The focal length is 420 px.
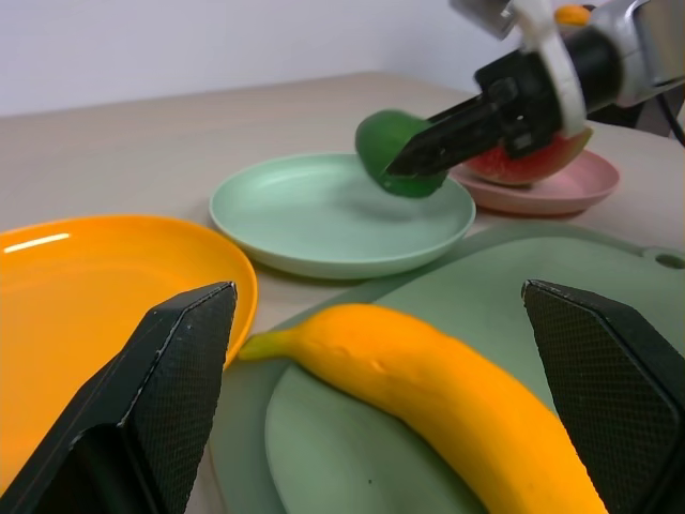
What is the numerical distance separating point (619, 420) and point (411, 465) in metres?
0.11

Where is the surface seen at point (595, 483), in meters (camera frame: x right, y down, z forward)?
(0.045, 0.040, 0.075)

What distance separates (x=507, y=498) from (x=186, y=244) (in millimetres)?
230

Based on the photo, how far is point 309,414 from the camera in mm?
176

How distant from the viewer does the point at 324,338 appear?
17.9cm

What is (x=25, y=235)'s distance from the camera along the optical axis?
27.4 cm

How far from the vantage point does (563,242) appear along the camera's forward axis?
12.24 inches

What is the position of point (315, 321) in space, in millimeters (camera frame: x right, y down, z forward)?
(-12, 28, 187)

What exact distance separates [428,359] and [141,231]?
22.2cm

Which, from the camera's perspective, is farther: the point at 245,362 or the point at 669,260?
the point at 669,260

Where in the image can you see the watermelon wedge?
(526,164)

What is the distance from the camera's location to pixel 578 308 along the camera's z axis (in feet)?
0.26

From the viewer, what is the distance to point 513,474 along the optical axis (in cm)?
12.7

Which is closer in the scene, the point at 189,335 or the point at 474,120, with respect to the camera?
the point at 189,335

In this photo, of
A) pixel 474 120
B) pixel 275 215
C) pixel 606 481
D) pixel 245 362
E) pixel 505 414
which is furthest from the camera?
pixel 275 215

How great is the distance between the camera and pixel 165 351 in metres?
0.07

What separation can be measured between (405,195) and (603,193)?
0.17 meters

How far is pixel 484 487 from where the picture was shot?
0.430 ft
